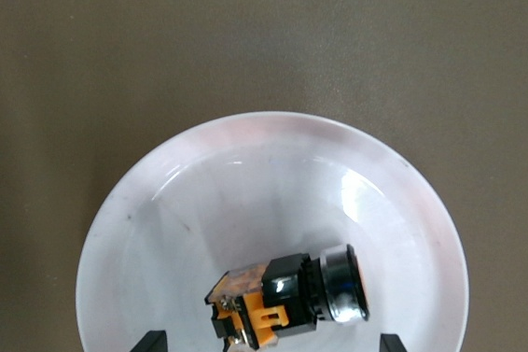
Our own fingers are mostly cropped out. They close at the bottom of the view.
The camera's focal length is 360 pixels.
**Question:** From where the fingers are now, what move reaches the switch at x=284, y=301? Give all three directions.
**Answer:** From the current fingertip position, the switch at x=284, y=301 is reached by moving 4 millimetres to the right, 24 millimetres up and 13 millimetres back.

